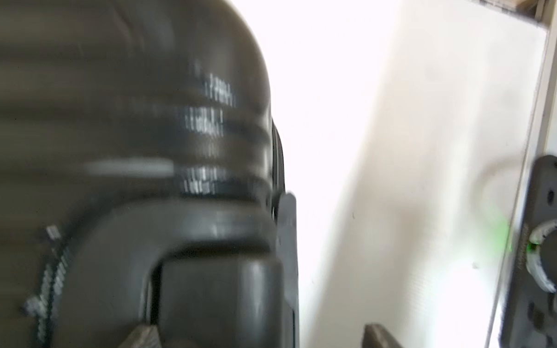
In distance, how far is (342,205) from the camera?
0.324 metres

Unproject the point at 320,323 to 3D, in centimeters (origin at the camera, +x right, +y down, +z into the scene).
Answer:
(3.8, 13.2, 30.1)

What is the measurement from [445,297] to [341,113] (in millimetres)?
201

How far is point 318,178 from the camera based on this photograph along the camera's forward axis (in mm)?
326

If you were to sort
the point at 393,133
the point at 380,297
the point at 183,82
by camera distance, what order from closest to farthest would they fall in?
the point at 183,82, the point at 380,297, the point at 393,133

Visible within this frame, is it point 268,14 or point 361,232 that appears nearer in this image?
point 361,232

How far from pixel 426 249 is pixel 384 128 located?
0.407 ft

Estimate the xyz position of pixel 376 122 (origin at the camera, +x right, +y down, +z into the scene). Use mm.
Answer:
(106, -53, 344)

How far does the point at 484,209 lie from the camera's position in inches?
13.32

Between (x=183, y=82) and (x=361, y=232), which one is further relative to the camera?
(x=361, y=232)

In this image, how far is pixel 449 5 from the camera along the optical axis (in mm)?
382

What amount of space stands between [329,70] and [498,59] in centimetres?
20.1

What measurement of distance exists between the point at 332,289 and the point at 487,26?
0.343m

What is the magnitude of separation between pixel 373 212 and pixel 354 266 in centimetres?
5.5

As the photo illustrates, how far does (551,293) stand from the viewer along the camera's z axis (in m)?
0.320

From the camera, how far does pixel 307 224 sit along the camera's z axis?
12.45 inches

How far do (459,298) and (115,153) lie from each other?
0.339m

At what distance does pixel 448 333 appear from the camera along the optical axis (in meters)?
0.313

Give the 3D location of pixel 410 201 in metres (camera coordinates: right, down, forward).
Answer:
(0.135, 0.026, 0.332)

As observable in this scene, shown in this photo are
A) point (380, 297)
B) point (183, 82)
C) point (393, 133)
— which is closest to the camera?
point (183, 82)

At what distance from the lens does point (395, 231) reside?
325 mm

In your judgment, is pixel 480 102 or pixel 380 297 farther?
pixel 480 102

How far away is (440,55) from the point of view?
36.8 cm
